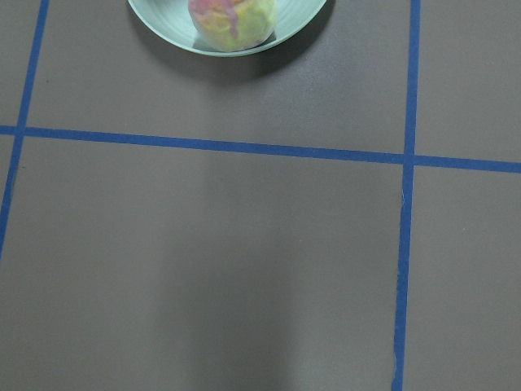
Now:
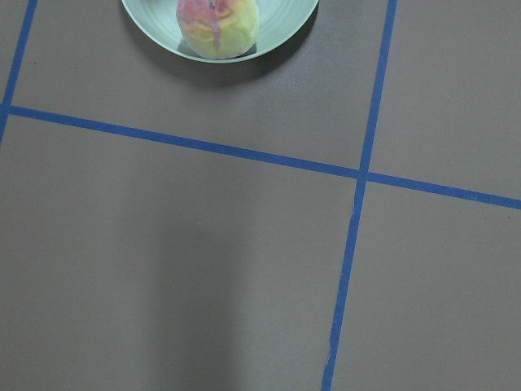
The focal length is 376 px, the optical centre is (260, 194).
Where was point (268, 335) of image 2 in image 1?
[322, 349]
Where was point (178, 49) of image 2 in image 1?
[194, 47]
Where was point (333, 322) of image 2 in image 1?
[395, 329]
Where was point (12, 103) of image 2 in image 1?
[27, 125]
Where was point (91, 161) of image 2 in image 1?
[112, 176]
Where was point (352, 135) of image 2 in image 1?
[391, 117]
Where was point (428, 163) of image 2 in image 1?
[481, 138]
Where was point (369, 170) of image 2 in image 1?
[416, 153]
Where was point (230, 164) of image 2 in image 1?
[260, 163]
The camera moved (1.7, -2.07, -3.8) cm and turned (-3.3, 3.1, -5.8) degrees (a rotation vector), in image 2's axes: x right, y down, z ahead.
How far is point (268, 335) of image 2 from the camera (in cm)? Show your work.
Same point in image 1: (322, 349)
Lens distortion: small
With the camera's turn undone = (322, 349) rotated by (3.3, -3.1, 5.8) degrees = (286, 328)
Shift in x = 286 − 268 = 18 px
Pixels from centre = 286 − 260 = 26 px
Depth = (focal length × move right − pixels from centre × move ahead) ÷ shift = (376 × 1.7 − 26 × (-3.8)) ÷ 18 = (639.2 − (-98.8)) ÷ 18 = 738 ÷ 18 = 41.0 cm
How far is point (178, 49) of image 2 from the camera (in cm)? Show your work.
Same point in image 1: (194, 47)
Lens distortion: small
With the camera's turn undone = (194, 47) rotated by (3.3, -3.1, 5.8) degrees = (188, 13)
Shift in y = 13 − 49 = -36 px
Pixels from centre = 13 − 194 = -181 px
Depth = (focal length × move down − pixels from centre × move ahead) ÷ shift = (376 × (-2.07) − (-181) × (-3.8)) ÷ (-36) = (-778.32 − 687.8) ÷ (-36) = -1466.12 ÷ (-36) = 40.7 cm
